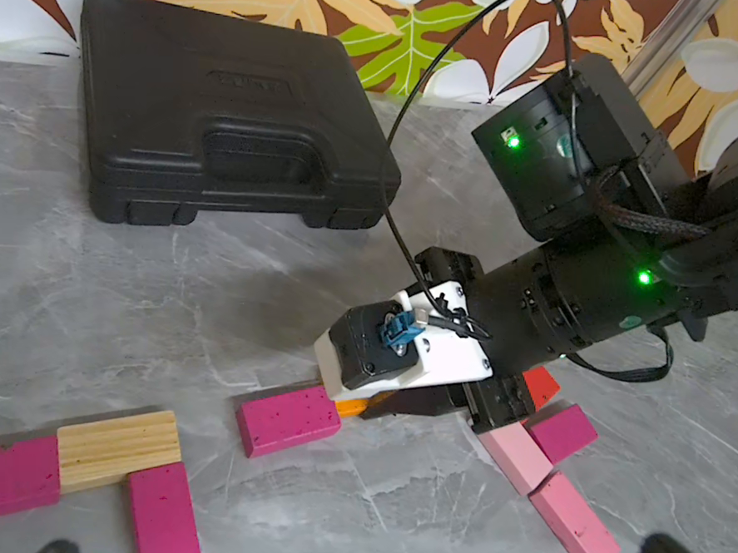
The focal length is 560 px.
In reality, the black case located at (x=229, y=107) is 22.6 cm wide.
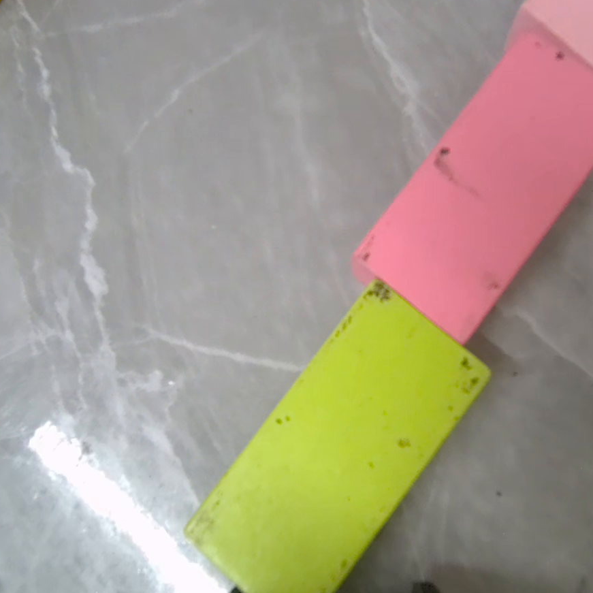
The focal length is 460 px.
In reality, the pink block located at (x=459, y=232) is 2.8 cm wide.
